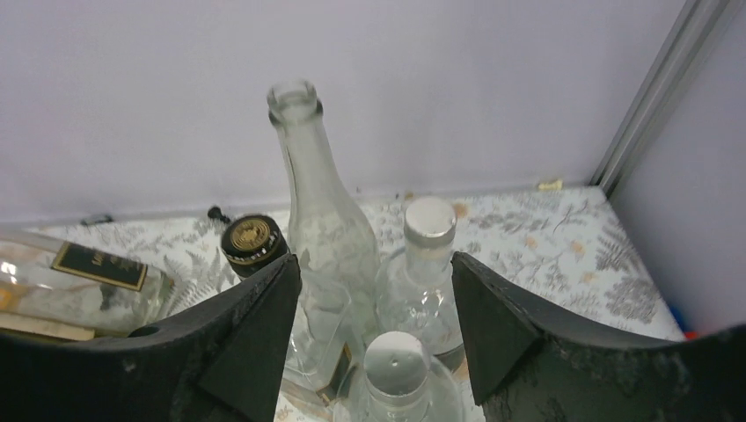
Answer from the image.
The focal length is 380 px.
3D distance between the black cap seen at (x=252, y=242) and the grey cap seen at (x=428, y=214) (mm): 110
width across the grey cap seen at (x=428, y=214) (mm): 31
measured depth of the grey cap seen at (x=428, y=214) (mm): 239
